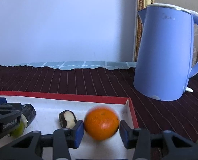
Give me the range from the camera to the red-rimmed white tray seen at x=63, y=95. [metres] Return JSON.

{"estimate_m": 0.253}

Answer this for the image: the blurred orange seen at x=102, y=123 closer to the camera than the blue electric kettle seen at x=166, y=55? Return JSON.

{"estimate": true}

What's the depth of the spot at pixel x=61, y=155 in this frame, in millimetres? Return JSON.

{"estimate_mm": 59}

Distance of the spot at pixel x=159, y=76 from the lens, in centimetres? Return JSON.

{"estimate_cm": 29.3}

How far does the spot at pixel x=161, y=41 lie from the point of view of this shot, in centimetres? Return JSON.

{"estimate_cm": 27.0}

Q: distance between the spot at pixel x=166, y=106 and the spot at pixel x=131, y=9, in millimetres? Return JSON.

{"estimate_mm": 583}

